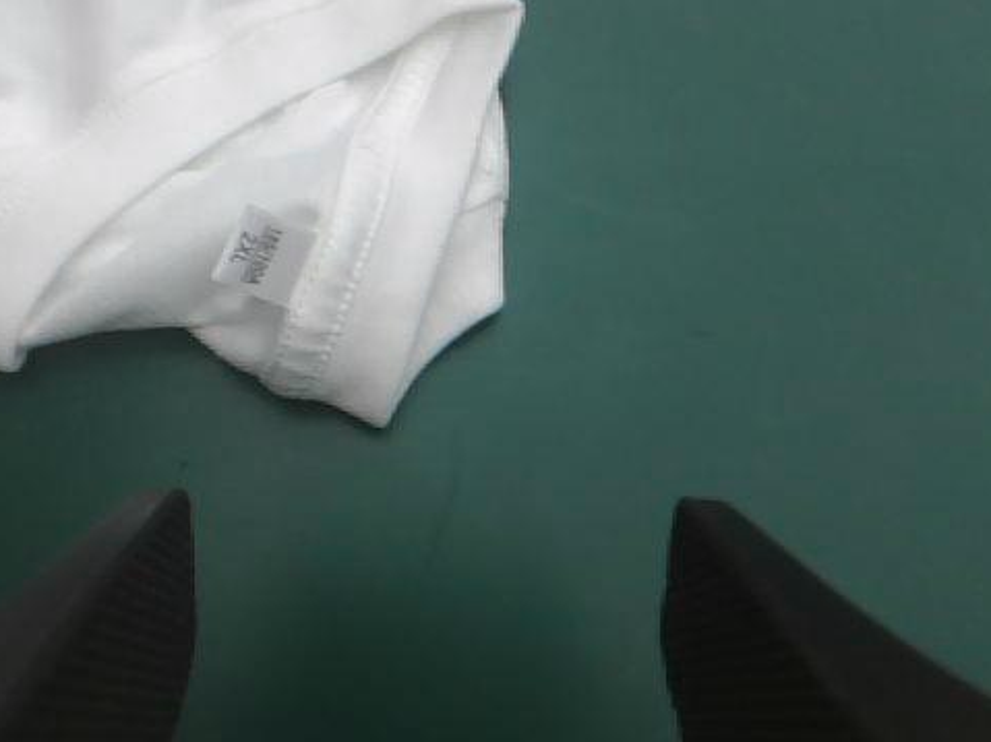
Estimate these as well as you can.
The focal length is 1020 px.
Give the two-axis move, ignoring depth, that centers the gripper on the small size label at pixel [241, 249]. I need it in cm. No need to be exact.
left 3 centimetres; up 2 centimetres
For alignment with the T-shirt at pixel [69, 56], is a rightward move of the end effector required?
nope
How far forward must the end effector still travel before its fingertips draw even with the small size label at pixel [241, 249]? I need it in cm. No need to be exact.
7 centimetres
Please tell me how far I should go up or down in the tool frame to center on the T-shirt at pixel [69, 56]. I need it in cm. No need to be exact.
up 4 centimetres
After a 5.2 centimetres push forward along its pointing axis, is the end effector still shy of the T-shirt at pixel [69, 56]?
yep
